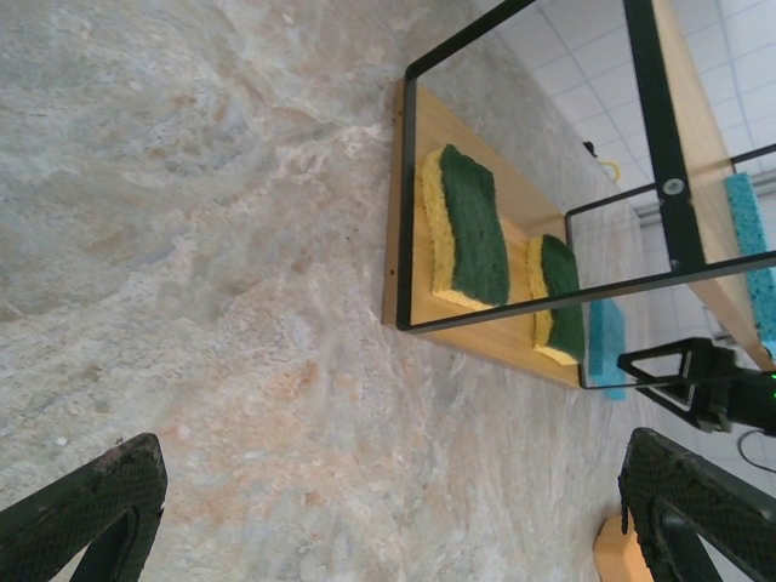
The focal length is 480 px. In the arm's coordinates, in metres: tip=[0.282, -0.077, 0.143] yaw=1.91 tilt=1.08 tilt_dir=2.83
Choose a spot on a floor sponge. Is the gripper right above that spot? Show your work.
Floor sponge: at (458, 188)
Going straight down, the gripper lands at: (129, 447)
Offset right in the picture: about 0.183 m
Offset up in the picture: about 0.173 m
Picture right, in the arm's axes = (cos(yaw), sin(yaw)) = (cos(1.91), sin(1.91)) = (-0.333, 0.943)
Picture up, in the arm's axes = (-sin(yaw), cos(yaw)) = (-0.943, -0.333)
Move = offset right * picture right + offset up * picture up = 0.183 * (-0.333, 0.943) + 0.173 * (-0.943, -0.333) = (-0.224, 0.115) m
Goal = tip + move = (0.282, -0.077) + (-0.224, 0.115) = (0.058, 0.038) m
Length of the move = sqrt((-0.224)^2 + 0.115^2) = 0.252 m
Lined up (within 0.02 m)? 0.252 >= 0.02, so no
